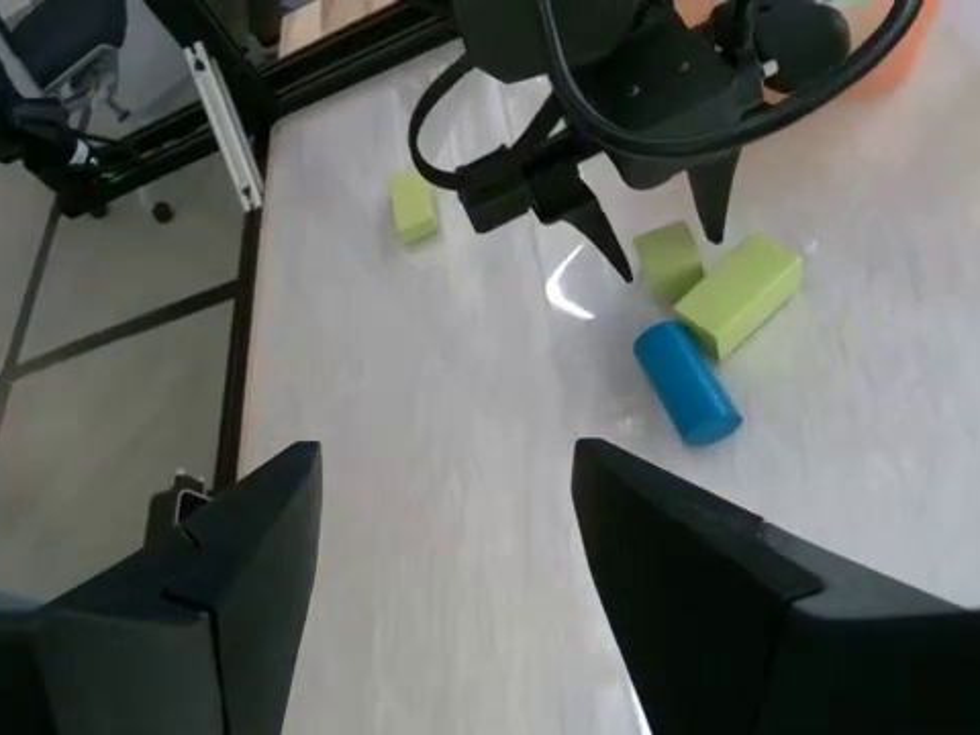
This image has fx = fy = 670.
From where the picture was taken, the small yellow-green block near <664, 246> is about 14.6 in away.
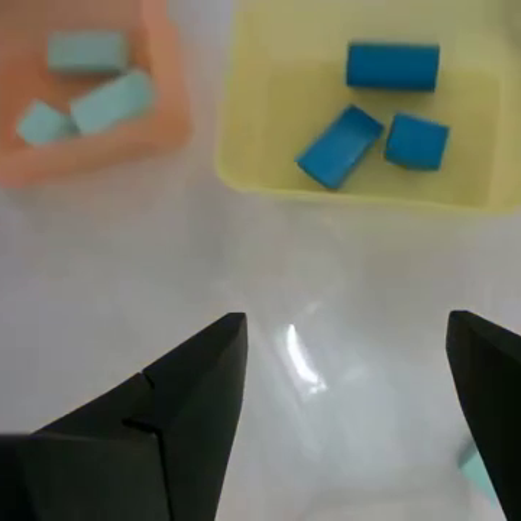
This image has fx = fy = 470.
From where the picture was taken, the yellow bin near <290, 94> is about 13.8 in away.
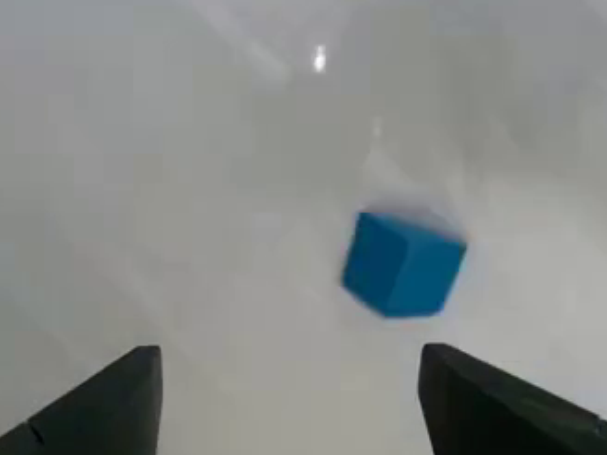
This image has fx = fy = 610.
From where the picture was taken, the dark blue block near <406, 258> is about 8.3 in away.
